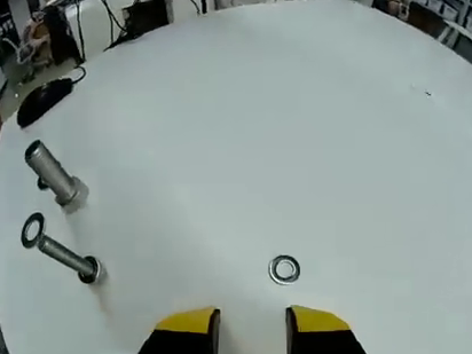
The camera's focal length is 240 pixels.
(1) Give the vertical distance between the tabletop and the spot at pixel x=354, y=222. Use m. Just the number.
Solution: 0.000
